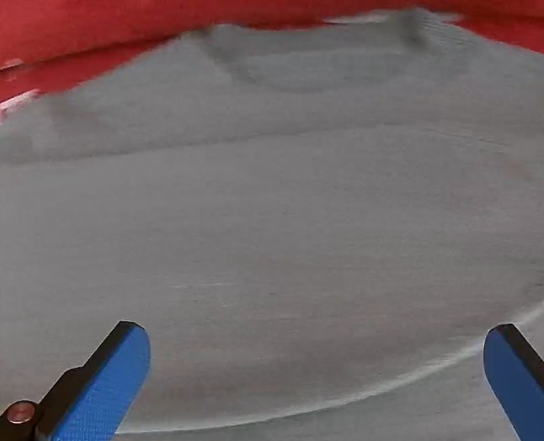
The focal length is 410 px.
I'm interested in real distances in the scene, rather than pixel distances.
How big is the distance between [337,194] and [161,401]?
13.0 cm

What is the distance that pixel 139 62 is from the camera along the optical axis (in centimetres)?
24.4

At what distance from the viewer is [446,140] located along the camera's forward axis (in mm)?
211

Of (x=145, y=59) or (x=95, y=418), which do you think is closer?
(x=95, y=418)

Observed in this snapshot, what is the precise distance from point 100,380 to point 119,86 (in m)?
0.204

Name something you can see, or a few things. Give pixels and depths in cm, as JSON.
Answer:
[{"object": "grey knitted sweater", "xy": [312, 220], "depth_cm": 19.7}]

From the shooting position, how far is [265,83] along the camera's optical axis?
233 millimetres

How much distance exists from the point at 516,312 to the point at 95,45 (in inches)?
12.01

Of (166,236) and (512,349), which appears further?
(166,236)

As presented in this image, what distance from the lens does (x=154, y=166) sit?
0.218m

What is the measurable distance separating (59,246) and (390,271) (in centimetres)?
17.2

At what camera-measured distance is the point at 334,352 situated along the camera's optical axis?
17.2 centimetres

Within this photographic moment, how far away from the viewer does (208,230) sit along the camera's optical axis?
0.660ft

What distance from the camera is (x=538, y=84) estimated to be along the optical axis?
0.221 meters

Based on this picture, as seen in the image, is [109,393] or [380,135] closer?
[109,393]

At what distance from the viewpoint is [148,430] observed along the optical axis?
17.6 centimetres

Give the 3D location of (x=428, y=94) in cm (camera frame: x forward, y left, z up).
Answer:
(22.0, -9.0, 7.3)

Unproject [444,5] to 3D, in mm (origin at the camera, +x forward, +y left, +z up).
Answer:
(230, -112, 143)
